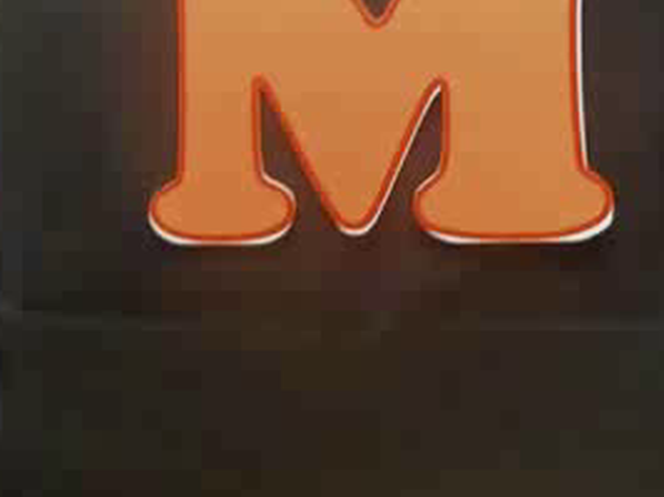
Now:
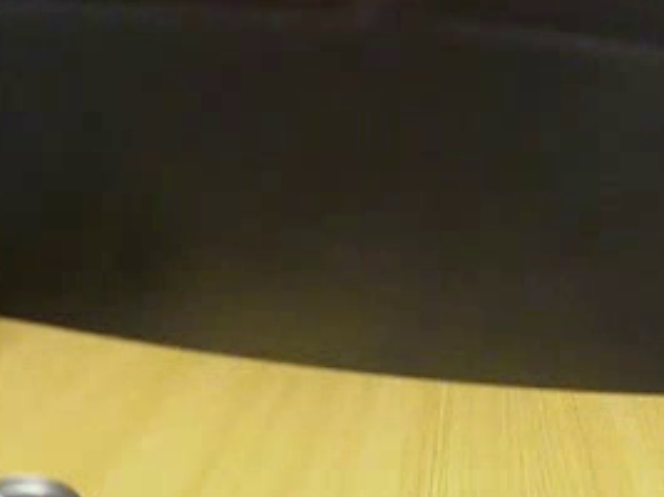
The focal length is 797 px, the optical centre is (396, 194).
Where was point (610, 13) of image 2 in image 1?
[578, 295]
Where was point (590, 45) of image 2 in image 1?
[563, 321]
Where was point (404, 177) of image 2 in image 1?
[426, 436]
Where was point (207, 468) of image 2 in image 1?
out of view
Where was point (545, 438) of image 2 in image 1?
out of view
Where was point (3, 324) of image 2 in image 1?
out of view
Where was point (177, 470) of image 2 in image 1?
out of view
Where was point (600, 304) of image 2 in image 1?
out of view
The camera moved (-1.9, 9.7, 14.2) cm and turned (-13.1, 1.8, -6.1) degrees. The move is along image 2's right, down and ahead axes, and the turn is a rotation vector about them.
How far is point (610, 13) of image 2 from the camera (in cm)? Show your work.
Same point in image 1: (578, 295)
Lens distortion: too large to triangulate
Depth by eye ≈ 51.2 cm
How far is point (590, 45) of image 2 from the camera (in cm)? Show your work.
Same point in image 1: (563, 321)
Lens distortion: too large to triangulate
Depth by eye ≈ 52.2 cm
